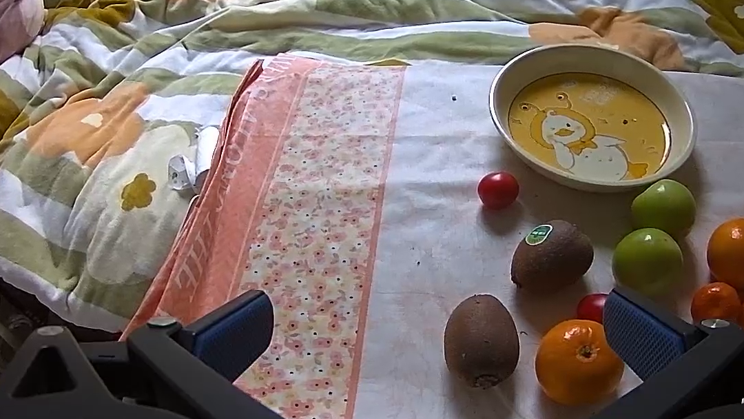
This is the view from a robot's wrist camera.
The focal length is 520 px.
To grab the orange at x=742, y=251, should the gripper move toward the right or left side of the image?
Right.

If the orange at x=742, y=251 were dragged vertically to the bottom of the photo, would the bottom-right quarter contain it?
Yes.

